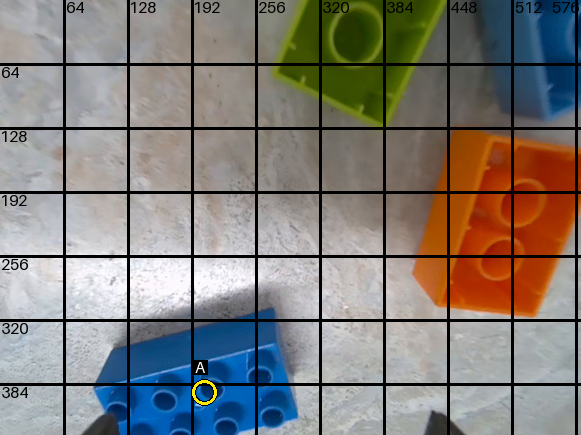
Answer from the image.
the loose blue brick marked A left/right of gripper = left
